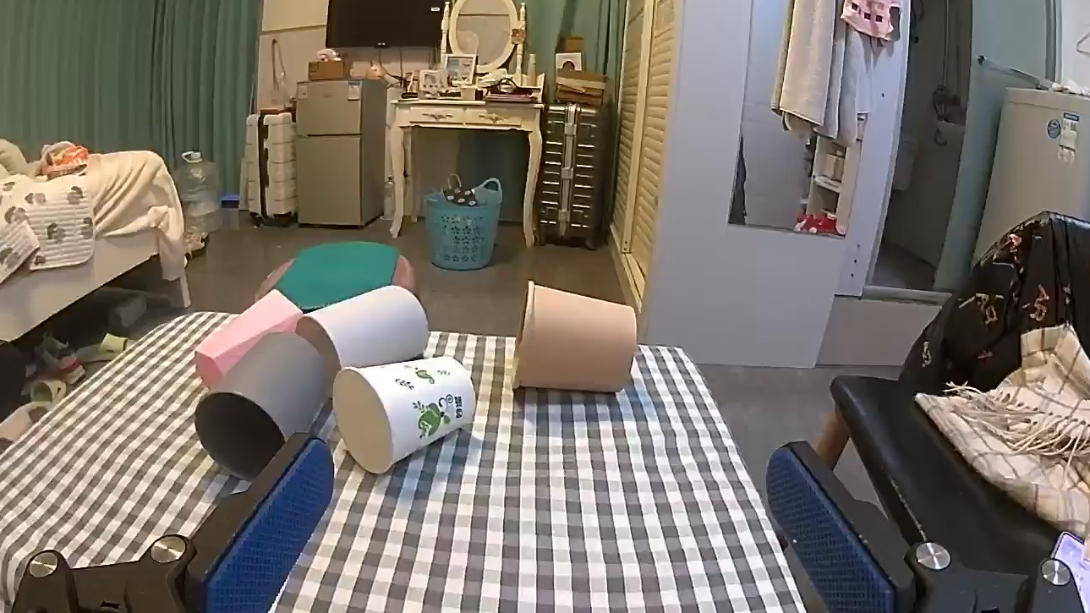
[request] Which way would a fan aimed from the tan cup @ (x=577, y=339) at the leaf-printed cup @ (x=405, y=411) push the air, left or right as seen by the camera?
[reply] Left
[request] Is it wrong to say that the grey cup @ (x=262, y=401) sits left of the tan cup @ (x=577, y=339) from the camera's point of view?
[reply] No
[request] Horizontally speaking, is the grey cup @ (x=262, y=401) between the chair @ (x=912, y=454) and the left edge of the image?
[reply] Yes
[request] If you had to point to where the chair @ (x=912, y=454) is, would you point left or right of centre?
[reply] Right
